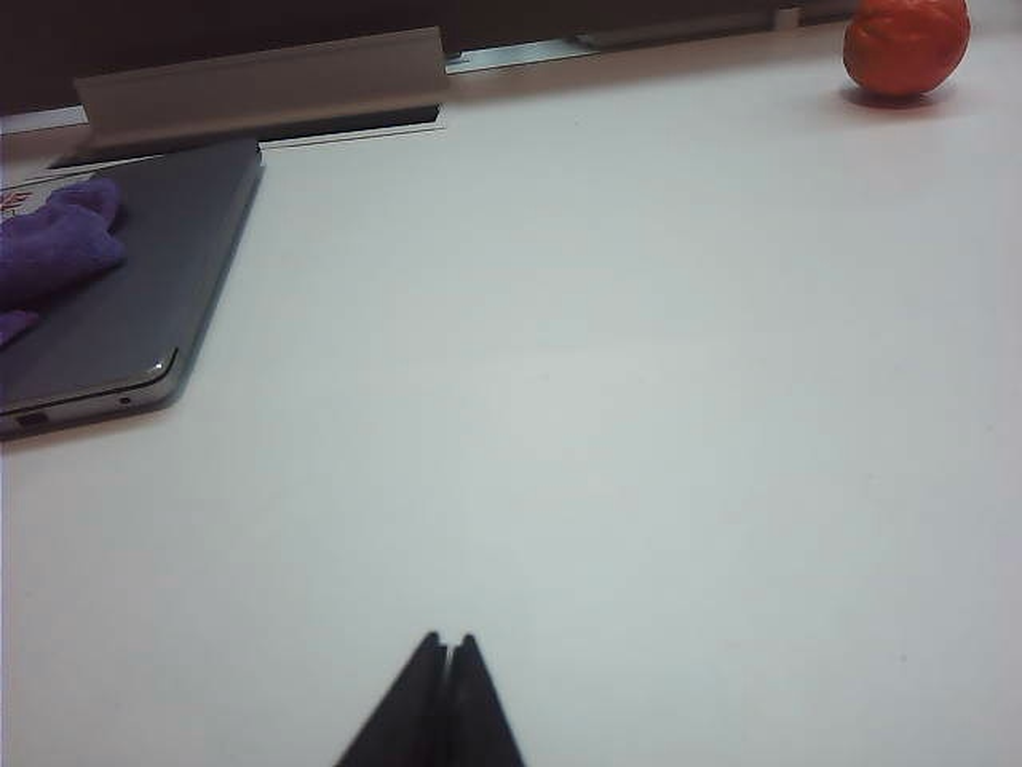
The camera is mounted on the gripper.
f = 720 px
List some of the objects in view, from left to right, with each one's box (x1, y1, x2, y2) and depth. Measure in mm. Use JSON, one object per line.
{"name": "dark gray laptop", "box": [0, 139, 262, 439], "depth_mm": 364}
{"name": "purple cloth", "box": [0, 179, 125, 347], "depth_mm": 412}
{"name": "red-orange ball", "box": [843, 0, 971, 97], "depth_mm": 487}

